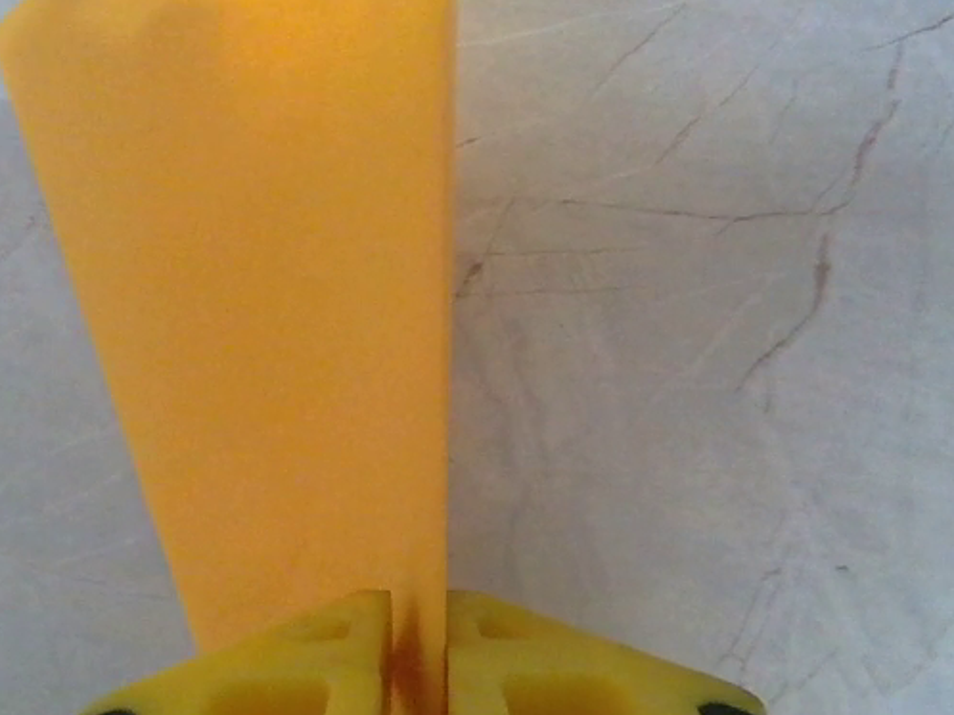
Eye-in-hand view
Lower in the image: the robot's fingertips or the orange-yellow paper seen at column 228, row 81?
The robot's fingertips.
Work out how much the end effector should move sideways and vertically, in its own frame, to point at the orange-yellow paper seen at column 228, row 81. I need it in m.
Left 0.033 metres / up 0.056 metres.
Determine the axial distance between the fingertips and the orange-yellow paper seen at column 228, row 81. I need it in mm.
~74 millimetres.
